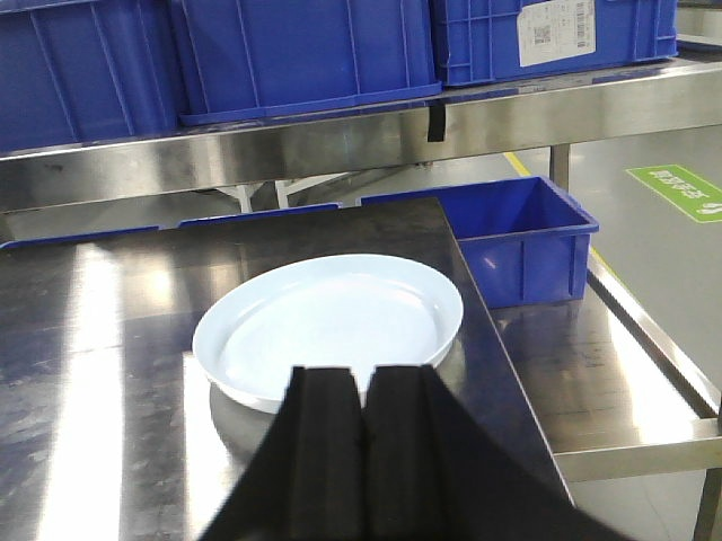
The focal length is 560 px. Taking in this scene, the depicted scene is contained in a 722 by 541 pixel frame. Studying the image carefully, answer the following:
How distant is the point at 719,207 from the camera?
225.6 cm

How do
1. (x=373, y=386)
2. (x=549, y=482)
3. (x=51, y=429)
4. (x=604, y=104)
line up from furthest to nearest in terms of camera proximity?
(x=604, y=104) > (x=51, y=429) > (x=549, y=482) > (x=373, y=386)

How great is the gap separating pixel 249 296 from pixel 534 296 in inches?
33.20

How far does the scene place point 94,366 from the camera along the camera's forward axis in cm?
40.0

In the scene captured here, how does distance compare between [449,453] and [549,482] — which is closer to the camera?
[449,453]

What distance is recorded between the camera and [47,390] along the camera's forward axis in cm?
38.1

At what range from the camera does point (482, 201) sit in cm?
124.7

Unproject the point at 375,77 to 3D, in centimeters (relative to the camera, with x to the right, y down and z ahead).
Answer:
(2.1, -21.9, 70.9)

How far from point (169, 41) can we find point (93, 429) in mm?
528

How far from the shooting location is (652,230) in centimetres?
219.1

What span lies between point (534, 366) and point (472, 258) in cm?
23.5

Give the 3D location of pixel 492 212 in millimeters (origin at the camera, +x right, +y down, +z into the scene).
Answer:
(299, -87, 1257)

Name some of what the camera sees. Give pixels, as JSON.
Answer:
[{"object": "open blue bin", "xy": [530, 231]}]

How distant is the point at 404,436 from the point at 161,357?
344mm

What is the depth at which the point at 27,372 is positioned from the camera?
0.41 m

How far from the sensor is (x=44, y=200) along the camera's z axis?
23.96 inches

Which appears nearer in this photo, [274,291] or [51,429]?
[51,429]

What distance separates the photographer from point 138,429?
0.33 metres
